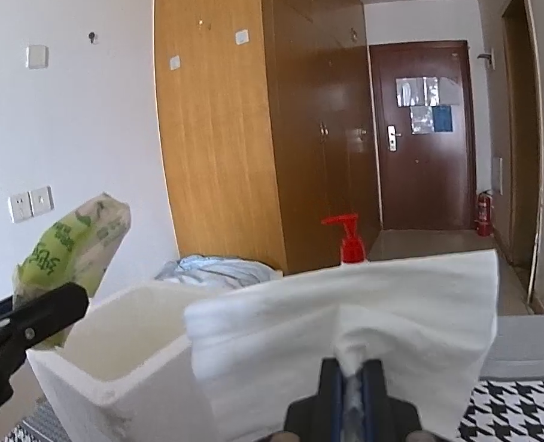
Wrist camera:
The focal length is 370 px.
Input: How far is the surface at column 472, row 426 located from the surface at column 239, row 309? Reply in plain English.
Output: It's about 0.31m.
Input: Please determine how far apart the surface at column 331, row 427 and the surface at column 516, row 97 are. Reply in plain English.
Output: Roughly 2.82m in a straight line.
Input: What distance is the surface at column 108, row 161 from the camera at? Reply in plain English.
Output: It's roughly 1.42m from the lens.
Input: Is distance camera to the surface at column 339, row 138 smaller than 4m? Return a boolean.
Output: True
